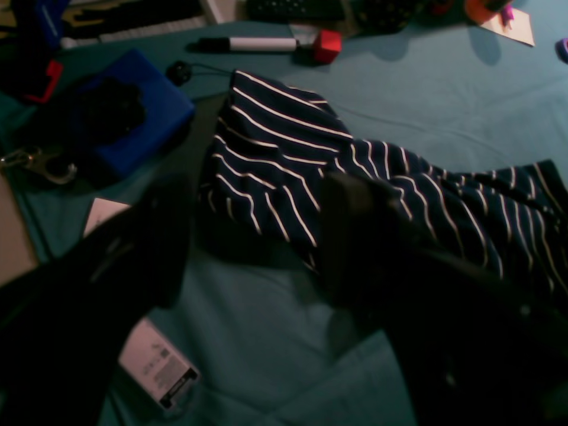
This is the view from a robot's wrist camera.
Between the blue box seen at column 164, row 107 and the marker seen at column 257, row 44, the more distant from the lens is the marker.
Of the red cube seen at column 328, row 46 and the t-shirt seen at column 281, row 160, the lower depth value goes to the t-shirt.
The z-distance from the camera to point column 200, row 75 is forty-one centimetres.
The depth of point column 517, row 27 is sixty-two centimetres.
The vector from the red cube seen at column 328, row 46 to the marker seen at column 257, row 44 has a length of ten centimetres.
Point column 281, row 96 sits forty centimetres from the camera.
